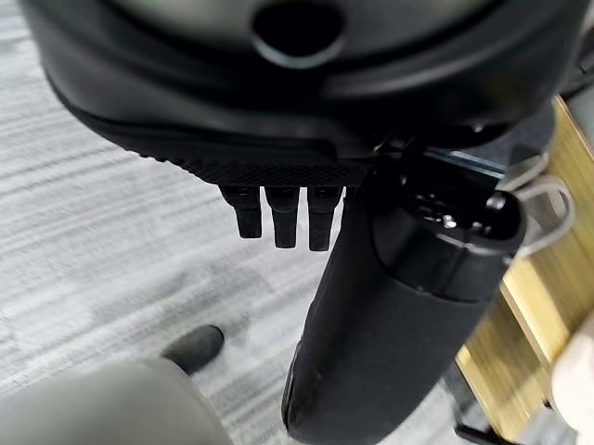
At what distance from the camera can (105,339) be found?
18.90 inches

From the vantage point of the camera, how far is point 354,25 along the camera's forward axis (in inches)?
1.53

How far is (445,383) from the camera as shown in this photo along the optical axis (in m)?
0.680

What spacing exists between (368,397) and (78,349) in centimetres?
58.2

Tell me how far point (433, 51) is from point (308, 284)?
0.581 metres

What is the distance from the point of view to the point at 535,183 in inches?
16.72

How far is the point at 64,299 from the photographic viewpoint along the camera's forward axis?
18.71 inches

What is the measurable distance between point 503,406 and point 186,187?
79.9 centimetres

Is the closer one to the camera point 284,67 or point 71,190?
point 284,67

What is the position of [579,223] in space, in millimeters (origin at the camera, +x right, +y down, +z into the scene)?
(454, -18, 480)

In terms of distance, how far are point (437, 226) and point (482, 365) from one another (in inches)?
27.81

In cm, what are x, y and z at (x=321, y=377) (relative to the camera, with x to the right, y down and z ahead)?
(0.3, 3.8, 7.6)

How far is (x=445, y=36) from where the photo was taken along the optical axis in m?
0.039

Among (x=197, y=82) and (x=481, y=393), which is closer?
(x=197, y=82)

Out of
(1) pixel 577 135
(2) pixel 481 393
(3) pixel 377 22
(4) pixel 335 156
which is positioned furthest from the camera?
(2) pixel 481 393

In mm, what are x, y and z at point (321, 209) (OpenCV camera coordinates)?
(5, -12, 131)

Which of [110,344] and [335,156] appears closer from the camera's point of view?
[335,156]

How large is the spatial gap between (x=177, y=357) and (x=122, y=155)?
0.393 metres

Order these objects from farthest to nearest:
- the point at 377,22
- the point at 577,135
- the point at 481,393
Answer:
1. the point at 481,393
2. the point at 577,135
3. the point at 377,22

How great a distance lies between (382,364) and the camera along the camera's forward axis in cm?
6.6

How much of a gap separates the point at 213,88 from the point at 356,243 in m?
0.039

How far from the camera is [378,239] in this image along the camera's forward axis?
5.5 centimetres

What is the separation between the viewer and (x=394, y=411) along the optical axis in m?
0.075
